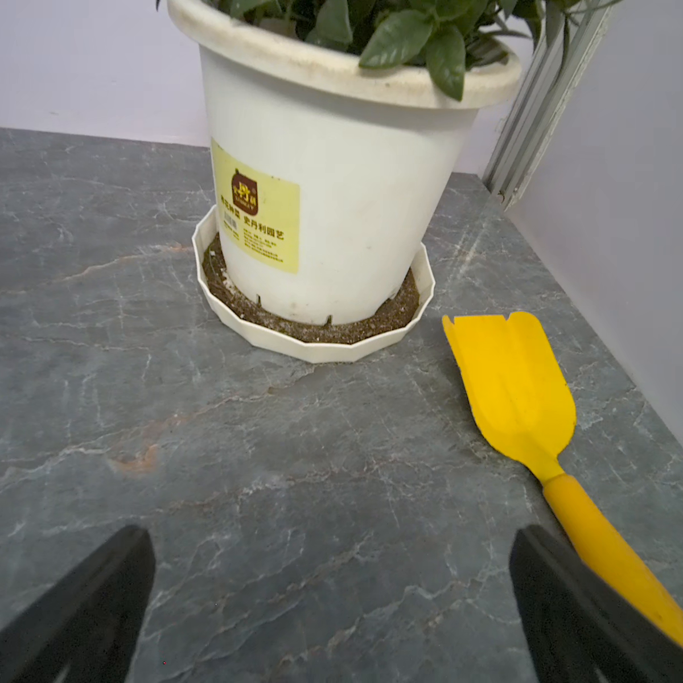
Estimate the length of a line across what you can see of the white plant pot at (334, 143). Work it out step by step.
Physical size ≈ 13.2 cm
Edges: (294, 320), (341, 53)
Apparent size = √((341 − 294)² + (320 − 53)²) = 271 px
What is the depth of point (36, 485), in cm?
16.2
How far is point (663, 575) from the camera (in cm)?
18.0
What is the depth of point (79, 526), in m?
0.154
